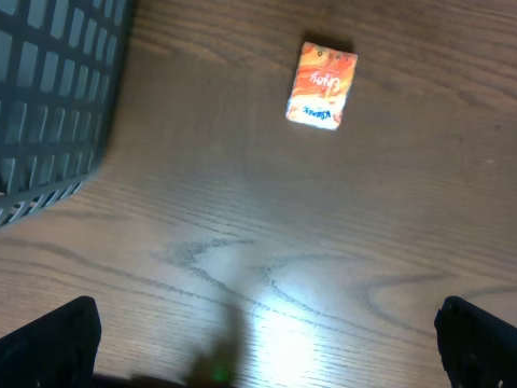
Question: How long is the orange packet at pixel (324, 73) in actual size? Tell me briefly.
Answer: 7 cm or so.

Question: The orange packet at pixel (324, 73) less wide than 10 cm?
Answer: yes

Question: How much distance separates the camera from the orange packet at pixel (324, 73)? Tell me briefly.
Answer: 33 cm from the camera.

